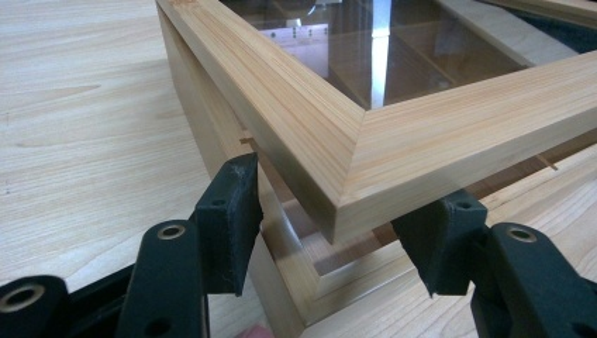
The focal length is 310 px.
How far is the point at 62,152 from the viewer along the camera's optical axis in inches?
8.28

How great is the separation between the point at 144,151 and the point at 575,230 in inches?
12.48

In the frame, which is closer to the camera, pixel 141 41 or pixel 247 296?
pixel 247 296

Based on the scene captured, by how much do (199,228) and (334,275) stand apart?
0.139ft

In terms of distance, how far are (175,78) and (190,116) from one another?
0.046 meters

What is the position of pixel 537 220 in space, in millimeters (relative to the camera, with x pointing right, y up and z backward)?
(174, -37, -221)

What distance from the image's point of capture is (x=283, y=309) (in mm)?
99

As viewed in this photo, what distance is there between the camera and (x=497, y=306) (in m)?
0.066

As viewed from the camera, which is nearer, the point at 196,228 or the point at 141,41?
the point at 196,228

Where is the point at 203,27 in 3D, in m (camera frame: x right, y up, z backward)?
(-0.046, 0.069, -0.148)

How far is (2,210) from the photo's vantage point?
18.1 centimetres

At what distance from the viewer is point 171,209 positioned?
0.195 meters

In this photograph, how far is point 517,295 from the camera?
0.180 ft

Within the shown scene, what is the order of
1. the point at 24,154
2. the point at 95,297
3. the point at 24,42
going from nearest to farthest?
the point at 95,297 < the point at 24,154 < the point at 24,42

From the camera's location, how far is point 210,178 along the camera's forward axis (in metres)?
0.211

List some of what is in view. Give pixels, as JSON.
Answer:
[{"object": "glass-paned lid", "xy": [393, 133]}]

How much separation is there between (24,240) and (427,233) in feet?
0.694

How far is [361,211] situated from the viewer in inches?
2.65
